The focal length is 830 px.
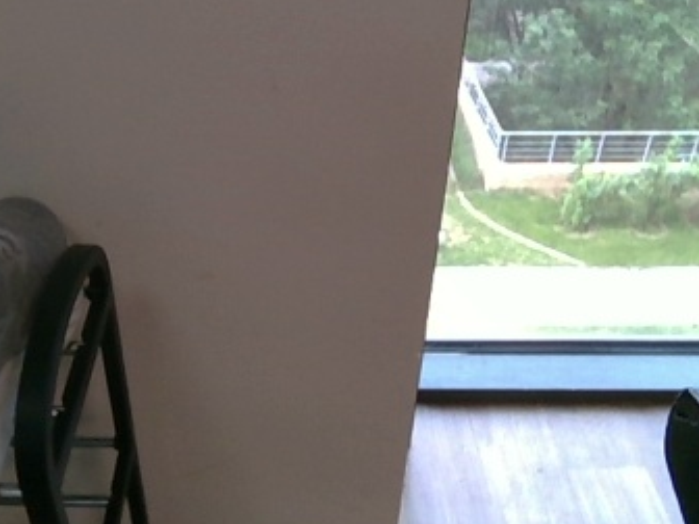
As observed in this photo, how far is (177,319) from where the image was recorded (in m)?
0.653

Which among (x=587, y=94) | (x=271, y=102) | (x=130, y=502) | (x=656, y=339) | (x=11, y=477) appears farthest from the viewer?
(x=656, y=339)

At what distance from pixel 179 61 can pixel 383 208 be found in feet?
0.598

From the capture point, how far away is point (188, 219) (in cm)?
60.1

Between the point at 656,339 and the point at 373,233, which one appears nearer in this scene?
the point at 373,233

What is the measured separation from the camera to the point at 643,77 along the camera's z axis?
1.025 meters

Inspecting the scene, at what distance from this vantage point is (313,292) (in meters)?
0.650

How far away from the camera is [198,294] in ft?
2.102

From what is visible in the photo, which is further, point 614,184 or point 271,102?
point 614,184

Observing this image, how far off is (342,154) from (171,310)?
18.9 cm

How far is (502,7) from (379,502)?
0.553 meters

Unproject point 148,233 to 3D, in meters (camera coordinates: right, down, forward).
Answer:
(-0.150, -0.021, 0.605)

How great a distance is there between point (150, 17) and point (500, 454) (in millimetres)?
858

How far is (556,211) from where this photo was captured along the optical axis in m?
1.152

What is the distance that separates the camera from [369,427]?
2.453 feet

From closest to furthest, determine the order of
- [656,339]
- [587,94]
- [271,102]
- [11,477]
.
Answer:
[11,477]
[271,102]
[587,94]
[656,339]

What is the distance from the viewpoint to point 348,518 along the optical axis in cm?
83.0

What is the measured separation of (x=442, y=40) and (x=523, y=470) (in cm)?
77.4

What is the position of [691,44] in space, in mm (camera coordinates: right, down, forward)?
(397, -255, 1001)

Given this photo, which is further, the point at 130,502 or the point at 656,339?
the point at 656,339

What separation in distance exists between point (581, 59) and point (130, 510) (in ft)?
2.332

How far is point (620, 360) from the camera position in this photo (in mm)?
1303

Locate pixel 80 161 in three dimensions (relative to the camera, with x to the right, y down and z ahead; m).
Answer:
(-0.190, -0.071, 0.566)
